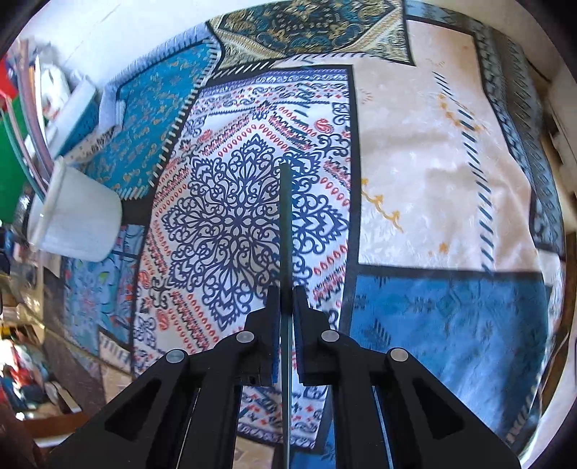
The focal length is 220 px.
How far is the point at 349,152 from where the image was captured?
146mm

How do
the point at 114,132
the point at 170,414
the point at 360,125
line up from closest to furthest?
1. the point at 170,414
2. the point at 360,125
3. the point at 114,132

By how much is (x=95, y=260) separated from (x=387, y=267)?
274mm

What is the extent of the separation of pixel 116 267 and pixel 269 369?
198mm

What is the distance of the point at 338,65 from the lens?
0.561ft

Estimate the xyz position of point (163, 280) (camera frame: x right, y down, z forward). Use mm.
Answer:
(-96, 34, 160)

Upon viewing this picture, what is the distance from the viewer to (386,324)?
0.116 m

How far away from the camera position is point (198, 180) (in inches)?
6.87

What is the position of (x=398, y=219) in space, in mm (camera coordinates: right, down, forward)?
(74, -12, 128)

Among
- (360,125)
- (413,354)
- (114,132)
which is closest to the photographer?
(413,354)

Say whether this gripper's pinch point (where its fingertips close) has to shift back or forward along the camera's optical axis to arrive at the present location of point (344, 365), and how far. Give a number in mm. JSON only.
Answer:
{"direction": "back", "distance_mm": 67}

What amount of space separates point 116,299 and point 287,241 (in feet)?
0.595

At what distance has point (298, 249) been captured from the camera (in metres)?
0.138

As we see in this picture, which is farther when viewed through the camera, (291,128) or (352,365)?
(291,128)

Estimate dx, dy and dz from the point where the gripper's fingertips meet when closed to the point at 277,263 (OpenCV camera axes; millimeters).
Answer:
(-4, -21, 11)

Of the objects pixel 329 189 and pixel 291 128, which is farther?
pixel 291 128

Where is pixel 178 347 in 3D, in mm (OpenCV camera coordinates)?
(-79, 84, 143)

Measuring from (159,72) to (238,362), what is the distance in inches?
16.37

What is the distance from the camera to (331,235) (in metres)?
0.134

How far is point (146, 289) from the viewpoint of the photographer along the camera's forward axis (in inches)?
6.38

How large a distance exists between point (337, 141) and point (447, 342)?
160mm

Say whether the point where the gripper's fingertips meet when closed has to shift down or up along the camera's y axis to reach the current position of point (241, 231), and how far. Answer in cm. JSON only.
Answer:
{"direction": "up", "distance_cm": 4.1}

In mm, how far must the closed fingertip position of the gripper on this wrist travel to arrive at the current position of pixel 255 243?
42

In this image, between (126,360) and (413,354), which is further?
(126,360)

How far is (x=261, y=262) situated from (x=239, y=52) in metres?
0.280

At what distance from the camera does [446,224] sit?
0.388ft

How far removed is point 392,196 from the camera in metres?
0.131
